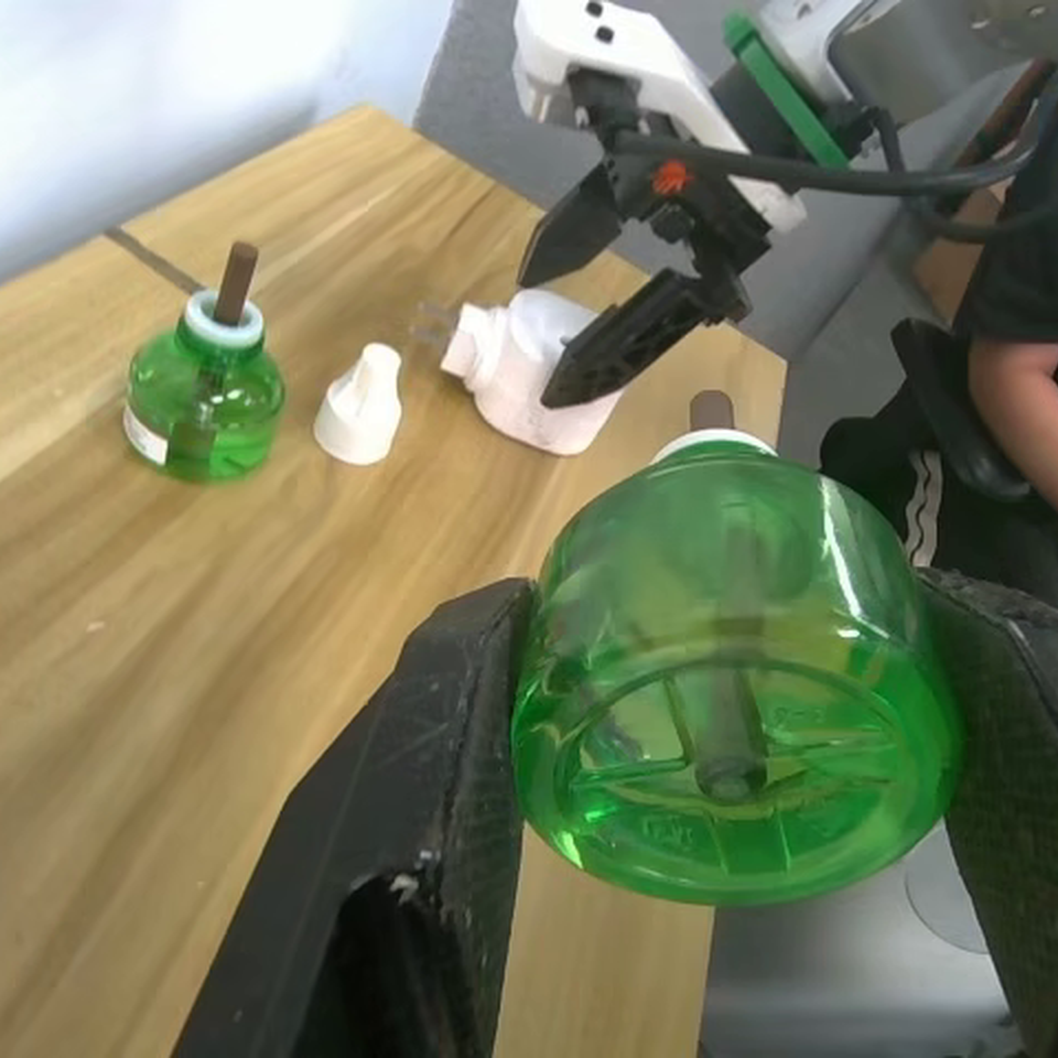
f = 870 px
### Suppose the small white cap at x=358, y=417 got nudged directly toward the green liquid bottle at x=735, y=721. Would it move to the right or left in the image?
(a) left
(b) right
b

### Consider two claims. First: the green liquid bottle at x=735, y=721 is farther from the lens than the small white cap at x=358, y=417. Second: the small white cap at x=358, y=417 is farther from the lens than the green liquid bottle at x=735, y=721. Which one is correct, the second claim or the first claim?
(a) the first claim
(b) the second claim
b

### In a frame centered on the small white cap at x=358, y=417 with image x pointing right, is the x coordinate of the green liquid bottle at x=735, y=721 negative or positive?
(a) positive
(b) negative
a

